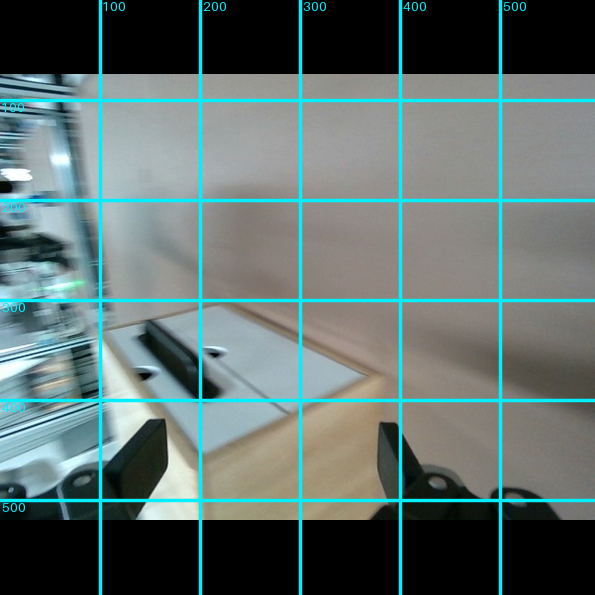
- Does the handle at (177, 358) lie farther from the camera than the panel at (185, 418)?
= yep
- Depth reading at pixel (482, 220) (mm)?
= 257
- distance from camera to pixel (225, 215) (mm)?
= 551
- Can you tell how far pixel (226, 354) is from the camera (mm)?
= 424
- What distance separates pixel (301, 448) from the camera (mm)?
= 311
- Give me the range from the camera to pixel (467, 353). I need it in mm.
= 287
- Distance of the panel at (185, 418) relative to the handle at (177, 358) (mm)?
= 79
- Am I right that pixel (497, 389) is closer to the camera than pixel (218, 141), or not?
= yep
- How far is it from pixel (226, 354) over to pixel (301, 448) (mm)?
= 157
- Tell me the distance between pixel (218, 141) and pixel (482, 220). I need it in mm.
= 402
